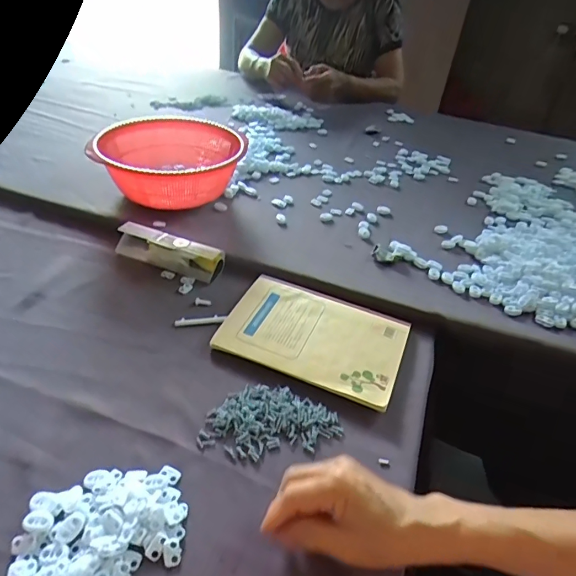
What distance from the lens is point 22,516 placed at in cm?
36.1

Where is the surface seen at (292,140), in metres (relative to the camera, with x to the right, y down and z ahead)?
(0.010, -0.340, 1.029)

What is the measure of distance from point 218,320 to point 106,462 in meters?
0.21

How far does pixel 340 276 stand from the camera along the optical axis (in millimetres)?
633

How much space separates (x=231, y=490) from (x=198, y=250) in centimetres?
33.8

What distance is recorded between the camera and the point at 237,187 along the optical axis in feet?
2.64

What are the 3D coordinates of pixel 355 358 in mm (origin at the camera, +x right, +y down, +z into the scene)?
(77, 81, 509)

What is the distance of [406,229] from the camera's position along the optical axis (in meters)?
0.76

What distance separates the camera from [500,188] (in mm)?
900

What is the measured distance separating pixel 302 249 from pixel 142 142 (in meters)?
0.36

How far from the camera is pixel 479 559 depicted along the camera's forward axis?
316 mm

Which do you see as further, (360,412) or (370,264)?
(370,264)

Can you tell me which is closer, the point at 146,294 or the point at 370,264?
the point at 146,294

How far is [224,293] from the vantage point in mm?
600

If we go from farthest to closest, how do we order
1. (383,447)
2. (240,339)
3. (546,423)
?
(546,423)
(240,339)
(383,447)

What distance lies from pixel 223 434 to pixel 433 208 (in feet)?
1.91

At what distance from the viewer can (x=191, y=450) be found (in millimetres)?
417

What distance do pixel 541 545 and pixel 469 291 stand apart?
1.210 feet

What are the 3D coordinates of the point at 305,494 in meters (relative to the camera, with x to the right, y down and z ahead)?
(0.013, 0.152, 0.327)

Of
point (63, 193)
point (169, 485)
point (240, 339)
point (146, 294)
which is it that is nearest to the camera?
point (169, 485)

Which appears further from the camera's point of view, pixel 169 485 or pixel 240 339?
pixel 240 339

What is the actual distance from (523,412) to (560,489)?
0.17 metres

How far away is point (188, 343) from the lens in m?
0.52
